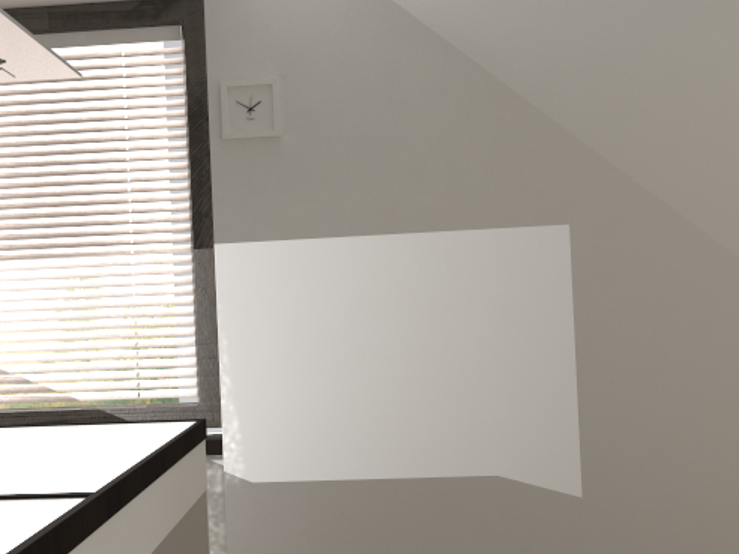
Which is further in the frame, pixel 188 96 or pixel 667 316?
pixel 188 96

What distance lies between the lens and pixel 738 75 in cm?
420

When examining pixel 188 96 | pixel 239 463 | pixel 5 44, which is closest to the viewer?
pixel 5 44

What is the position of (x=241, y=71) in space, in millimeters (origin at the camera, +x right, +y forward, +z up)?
(-403, 4194, 640)

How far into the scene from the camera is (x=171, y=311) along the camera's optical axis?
448cm

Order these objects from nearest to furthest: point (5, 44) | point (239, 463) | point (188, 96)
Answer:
point (5, 44)
point (239, 463)
point (188, 96)

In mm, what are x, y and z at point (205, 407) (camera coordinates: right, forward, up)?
(-552, 4440, -439)

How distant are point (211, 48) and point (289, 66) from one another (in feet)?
0.83

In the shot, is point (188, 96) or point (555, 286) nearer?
point (555, 286)

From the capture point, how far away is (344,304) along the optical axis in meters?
4.18

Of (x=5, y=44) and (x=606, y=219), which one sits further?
(x=606, y=219)

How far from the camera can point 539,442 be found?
417 centimetres

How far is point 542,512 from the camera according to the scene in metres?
4.17

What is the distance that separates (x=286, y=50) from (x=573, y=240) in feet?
3.48

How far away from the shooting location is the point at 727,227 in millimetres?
4190

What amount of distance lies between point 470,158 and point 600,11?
58 centimetres

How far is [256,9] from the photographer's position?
420 centimetres

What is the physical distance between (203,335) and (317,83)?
3.02 ft

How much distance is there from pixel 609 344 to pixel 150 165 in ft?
5.30

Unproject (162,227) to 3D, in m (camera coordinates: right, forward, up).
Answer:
(-0.70, 4.50, 0.17)

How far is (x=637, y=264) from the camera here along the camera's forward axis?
13.7 feet

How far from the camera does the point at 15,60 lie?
2833mm

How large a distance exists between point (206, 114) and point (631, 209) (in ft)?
4.60
